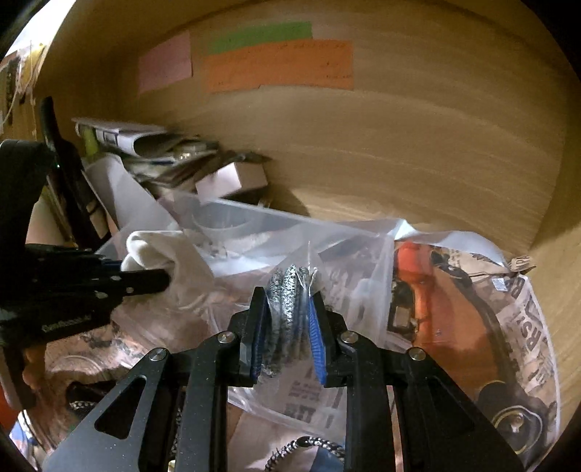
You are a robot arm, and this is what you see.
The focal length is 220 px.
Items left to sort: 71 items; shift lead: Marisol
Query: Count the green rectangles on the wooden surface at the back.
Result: Just one
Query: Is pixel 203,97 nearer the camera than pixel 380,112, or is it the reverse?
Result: Closer: pixel 380,112
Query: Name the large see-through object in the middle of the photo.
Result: A clear plastic bin
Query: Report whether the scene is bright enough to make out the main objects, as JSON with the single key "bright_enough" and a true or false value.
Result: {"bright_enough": true}
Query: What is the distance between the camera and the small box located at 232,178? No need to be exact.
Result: 26 centimetres, roughly.
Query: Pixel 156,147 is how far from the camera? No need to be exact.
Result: 26 centimetres or so.
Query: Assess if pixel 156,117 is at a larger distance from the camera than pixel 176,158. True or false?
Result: true
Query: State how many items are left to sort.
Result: There are 71 items left to sort.
